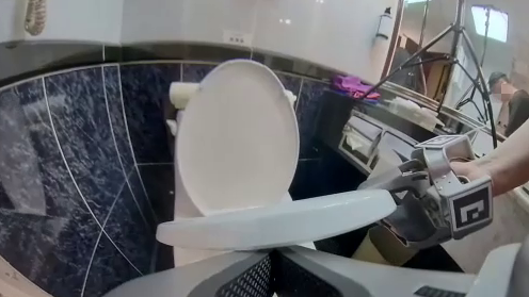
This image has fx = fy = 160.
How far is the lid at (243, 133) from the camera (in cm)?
45.0
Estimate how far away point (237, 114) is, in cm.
41.8
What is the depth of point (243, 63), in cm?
37.1
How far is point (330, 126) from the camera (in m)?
0.676
